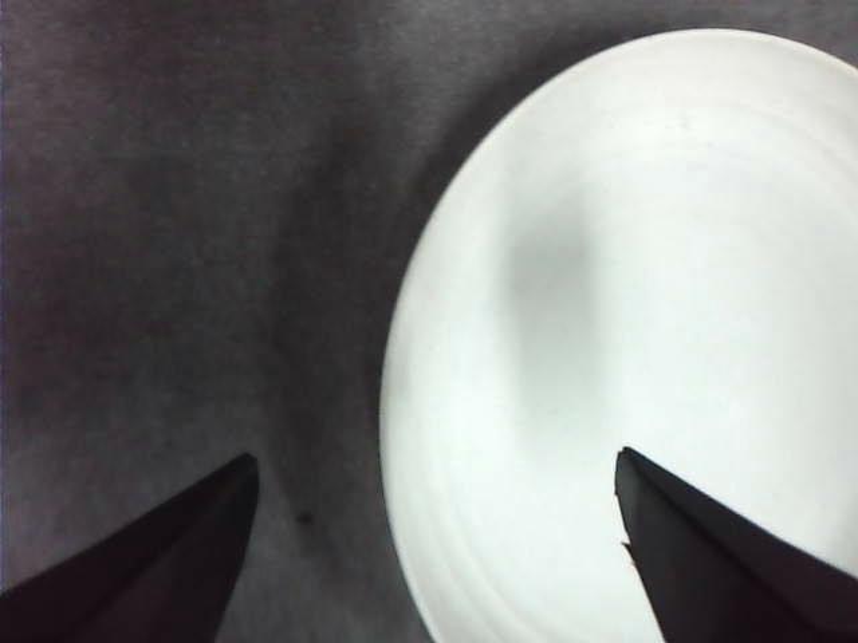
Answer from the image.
The gap between the jaw tips and the white plate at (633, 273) is about 92 millimetres.
